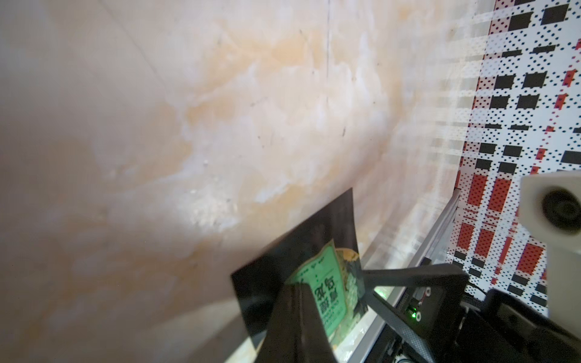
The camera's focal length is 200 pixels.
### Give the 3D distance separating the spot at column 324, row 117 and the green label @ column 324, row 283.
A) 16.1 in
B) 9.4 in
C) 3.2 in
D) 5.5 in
C

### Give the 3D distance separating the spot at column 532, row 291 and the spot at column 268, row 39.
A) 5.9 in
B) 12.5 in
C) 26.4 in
C

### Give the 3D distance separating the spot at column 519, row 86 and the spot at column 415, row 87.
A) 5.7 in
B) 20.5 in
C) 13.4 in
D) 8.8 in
C

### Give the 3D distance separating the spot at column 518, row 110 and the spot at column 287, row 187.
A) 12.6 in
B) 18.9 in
B

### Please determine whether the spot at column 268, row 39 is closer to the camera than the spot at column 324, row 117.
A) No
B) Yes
B

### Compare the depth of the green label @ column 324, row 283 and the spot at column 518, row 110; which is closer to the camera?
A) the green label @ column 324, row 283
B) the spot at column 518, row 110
A

